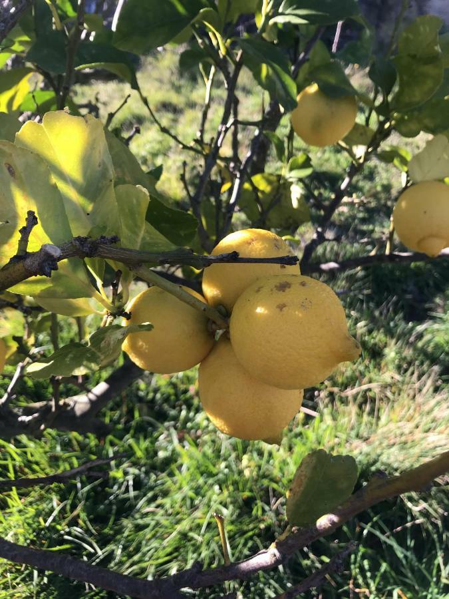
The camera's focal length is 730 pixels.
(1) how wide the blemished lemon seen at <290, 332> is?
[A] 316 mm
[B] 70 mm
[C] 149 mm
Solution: B
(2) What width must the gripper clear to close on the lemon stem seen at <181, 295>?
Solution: 7 mm.
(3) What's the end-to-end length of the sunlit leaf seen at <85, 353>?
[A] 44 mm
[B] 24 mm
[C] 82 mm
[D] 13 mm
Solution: C
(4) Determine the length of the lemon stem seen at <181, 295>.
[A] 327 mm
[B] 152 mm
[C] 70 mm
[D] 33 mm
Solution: C
